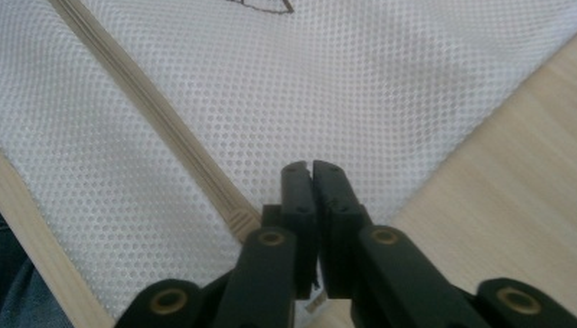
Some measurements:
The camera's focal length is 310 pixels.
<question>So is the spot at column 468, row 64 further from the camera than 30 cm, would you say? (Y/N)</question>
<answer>N.</answer>
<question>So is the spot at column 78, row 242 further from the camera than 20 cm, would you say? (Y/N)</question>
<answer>N.</answer>
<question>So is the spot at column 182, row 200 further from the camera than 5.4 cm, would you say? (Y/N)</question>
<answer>Y.</answer>
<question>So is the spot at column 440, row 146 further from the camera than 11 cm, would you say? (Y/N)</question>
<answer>Y.</answer>
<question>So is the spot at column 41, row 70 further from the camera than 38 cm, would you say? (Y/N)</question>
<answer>N.</answer>
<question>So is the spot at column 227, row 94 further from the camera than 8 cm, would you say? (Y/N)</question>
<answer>Y.</answer>
